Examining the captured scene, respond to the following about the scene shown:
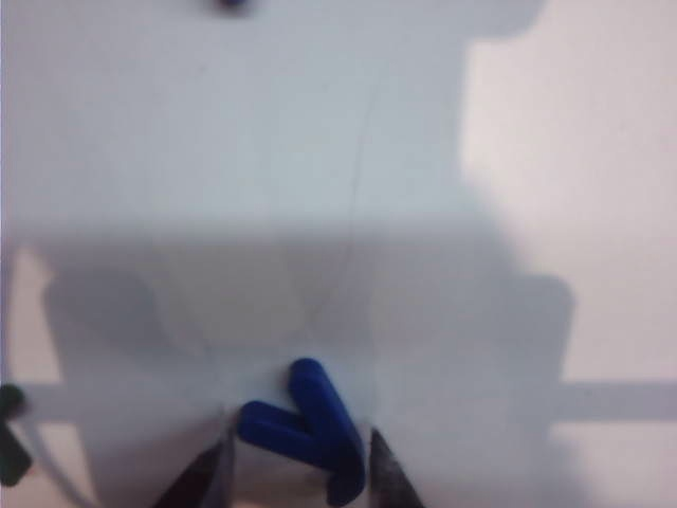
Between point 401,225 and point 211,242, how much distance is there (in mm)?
35

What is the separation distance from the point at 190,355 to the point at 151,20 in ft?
0.201

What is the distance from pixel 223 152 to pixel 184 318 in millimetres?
34

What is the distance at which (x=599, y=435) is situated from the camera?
0.108 meters

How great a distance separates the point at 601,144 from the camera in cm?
8.4

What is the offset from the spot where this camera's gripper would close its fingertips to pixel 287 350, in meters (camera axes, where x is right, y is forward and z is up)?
(-0.003, 0.003, 0.017)

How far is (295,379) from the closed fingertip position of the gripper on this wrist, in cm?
1.2

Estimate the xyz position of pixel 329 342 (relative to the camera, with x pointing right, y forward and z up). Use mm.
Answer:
(-3, 98, -18)

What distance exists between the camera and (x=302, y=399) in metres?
0.098

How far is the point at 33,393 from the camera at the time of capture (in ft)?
0.330

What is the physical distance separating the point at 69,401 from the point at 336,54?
8.8 centimetres

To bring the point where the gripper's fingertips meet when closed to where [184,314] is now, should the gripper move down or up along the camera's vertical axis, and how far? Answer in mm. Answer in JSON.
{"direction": "up", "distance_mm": 25}

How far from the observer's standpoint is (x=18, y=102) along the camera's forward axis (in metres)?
0.079

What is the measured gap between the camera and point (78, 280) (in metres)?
0.091

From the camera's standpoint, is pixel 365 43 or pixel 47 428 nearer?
pixel 365 43

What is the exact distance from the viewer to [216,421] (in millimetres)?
104

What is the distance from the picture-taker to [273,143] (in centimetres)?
8.2

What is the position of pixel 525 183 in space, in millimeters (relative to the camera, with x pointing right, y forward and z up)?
(32, 86, 12)

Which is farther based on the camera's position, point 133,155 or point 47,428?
point 47,428

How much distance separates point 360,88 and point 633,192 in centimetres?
5.3

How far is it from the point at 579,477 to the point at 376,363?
2.28 inches

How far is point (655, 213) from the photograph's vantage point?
0.089m

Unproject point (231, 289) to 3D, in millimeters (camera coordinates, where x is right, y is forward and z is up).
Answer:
(-22, 93, -7)

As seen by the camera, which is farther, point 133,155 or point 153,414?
point 153,414

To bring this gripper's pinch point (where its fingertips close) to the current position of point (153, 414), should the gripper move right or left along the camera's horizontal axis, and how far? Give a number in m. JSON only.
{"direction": "left", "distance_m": 0.032}
